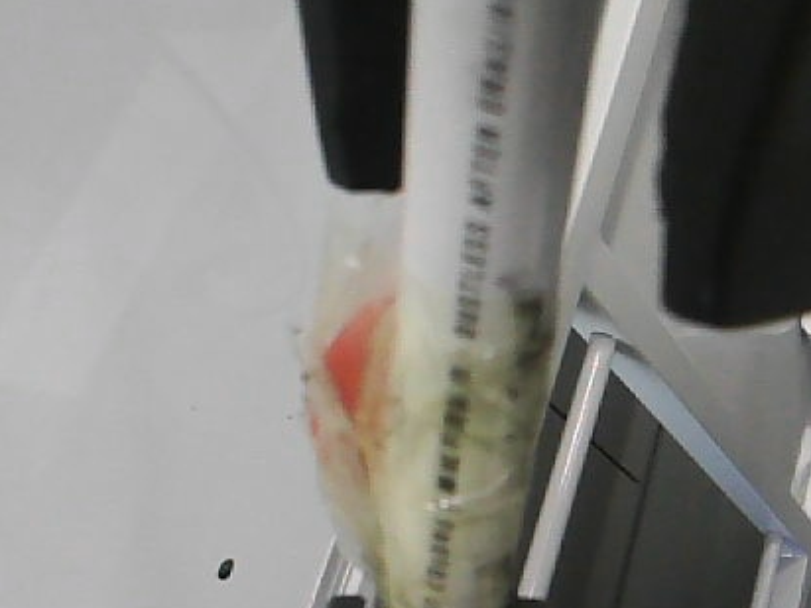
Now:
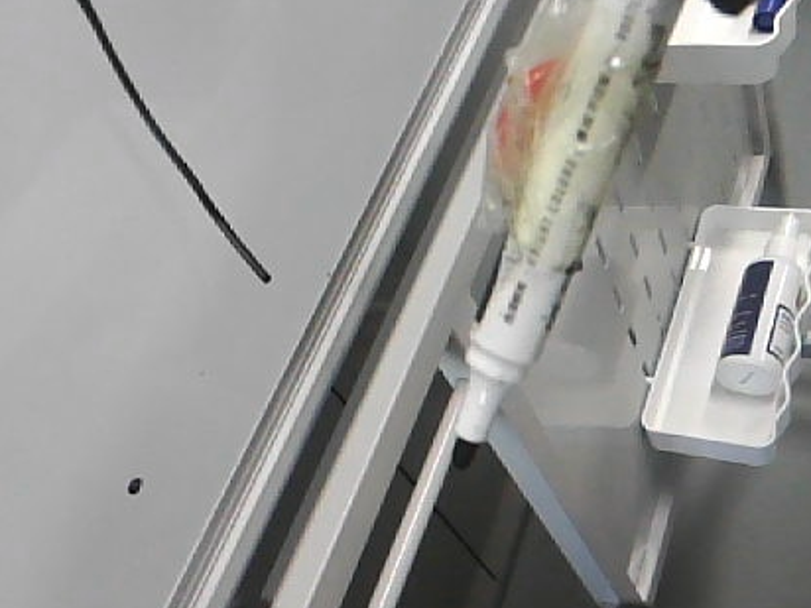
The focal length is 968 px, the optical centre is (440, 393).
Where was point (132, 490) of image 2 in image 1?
[223, 575]
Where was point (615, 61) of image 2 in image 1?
moved
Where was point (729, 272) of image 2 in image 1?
out of view
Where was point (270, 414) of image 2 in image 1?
hidden
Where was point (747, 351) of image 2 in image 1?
out of view
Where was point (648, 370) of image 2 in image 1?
hidden
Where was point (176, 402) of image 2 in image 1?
[262, 456]
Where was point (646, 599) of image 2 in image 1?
out of view
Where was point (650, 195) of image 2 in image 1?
hidden
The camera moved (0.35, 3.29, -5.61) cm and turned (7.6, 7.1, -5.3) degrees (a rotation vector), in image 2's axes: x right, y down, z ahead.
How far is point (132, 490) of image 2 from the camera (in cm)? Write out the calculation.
Same point in image 1: (223, 575)
Lens distortion: small
With the camera's turn undone = (223, 575) rotated by (-7.6, -7.1, 5.3) degrees = (59, 693)
Parallax in y = 693 - 490 = 203 px
Pixels from centre = 693 - 393 = 300 px
Depth = (focal length × move down - pixels from centre × move ahead) / parallax = (968 × 3.29 - 300 × (-5.61)) / 203 = (3184.72 - (-1683)) / 203 = 4867.72 / 203 = 24.0 cm
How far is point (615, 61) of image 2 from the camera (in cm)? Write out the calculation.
Same point in image 1: it moved, so can't triangulate
Depth by eye ≈ 15.9 cm
